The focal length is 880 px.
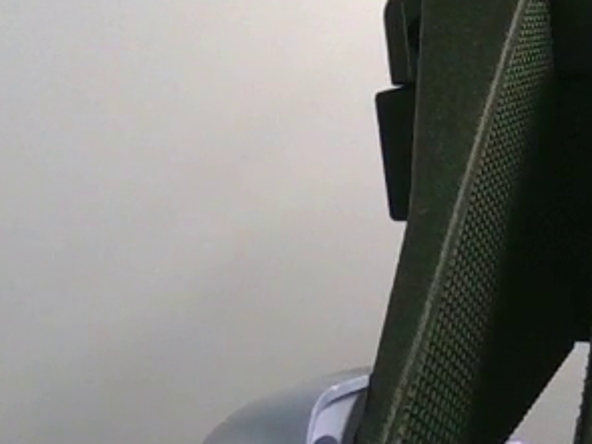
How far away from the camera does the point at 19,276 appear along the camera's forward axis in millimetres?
805

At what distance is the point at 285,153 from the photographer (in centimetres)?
73.2

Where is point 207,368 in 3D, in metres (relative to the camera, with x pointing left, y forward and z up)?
(0.070, 0.765, -0.122)

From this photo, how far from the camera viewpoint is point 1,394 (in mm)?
819

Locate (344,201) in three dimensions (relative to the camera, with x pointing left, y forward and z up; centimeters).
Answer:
(-4.1, 72.1, 1.6)

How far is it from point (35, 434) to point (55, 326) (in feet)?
0.317

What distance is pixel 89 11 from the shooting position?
76.8 centimetres

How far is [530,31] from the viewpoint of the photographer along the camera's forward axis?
5.02 inches

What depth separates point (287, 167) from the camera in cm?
73.2

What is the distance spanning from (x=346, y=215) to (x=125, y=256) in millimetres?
192

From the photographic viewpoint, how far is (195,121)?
75.1cm

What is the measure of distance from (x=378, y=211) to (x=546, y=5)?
58.2cm

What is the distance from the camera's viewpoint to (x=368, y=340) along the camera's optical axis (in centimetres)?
72.4

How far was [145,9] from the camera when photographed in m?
0.755

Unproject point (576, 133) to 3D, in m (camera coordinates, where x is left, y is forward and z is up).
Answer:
(-0.045, 0.134, 0.014)

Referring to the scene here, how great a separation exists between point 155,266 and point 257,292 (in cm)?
9.0
